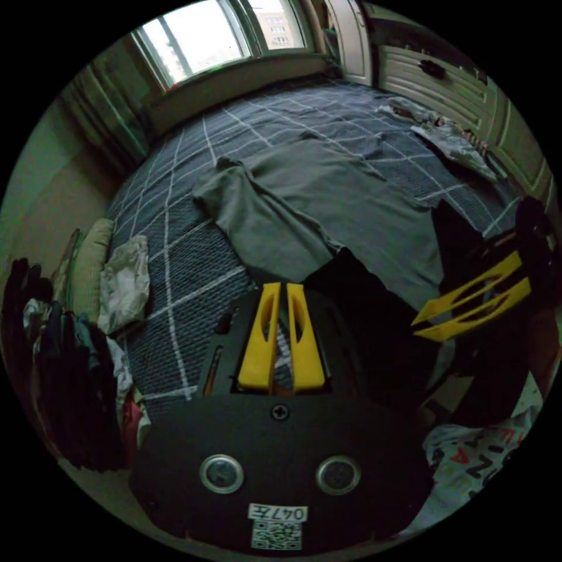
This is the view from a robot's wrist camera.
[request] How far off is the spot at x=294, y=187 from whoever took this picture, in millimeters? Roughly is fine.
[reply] ~360mm.
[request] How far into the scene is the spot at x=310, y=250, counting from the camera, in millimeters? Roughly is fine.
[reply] ~295mm.
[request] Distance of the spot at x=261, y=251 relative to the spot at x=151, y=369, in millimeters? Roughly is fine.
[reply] ~364mm.
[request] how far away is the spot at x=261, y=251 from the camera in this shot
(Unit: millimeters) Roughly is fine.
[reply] ~308mm.
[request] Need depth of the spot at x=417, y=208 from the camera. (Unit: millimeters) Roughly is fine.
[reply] ~296mm.
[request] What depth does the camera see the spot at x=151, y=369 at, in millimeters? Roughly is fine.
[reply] ~270mm.
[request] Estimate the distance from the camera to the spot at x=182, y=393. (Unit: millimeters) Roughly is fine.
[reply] ~243mm.
